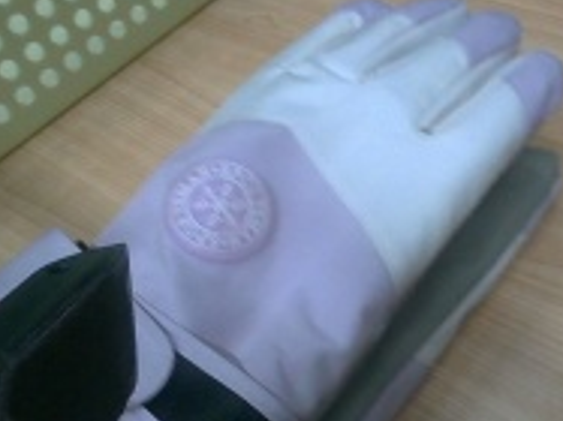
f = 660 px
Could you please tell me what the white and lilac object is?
It is a glove, with another glove apparently lying beneath it.
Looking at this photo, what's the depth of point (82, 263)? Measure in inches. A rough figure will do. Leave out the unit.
3
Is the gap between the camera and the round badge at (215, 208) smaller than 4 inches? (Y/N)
N
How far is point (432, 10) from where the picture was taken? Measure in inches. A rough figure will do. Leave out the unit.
9
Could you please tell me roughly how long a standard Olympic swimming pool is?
50 metres
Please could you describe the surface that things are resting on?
They are resting on a light brown surface with a wood grain look.
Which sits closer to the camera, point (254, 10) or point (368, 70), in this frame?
point (368, 70)
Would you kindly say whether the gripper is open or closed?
I'm afraid that isn't clear, as only a dark shape at the lower left might be part of the gripper.
